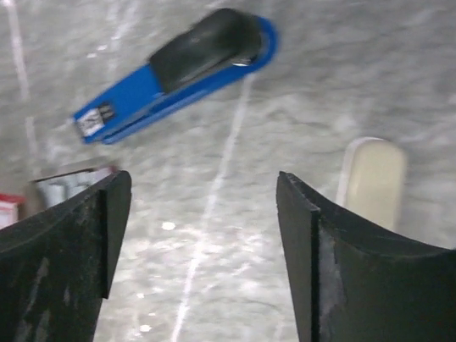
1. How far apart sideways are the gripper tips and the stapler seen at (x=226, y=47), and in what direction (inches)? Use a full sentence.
Measured left/right from the fingertips, the stapler seen at (x=226, y=47) sits 0.4in right.
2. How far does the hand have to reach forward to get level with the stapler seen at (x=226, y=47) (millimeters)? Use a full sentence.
The stapler seen at (x=226, y=47) lies ahead of the gripper tips, along the gripper axis, by 82mm.
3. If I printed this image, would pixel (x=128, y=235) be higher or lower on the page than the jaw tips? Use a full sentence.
Pixel (x=128, y=235) is lower in the image.
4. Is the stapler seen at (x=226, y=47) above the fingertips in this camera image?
Yes.
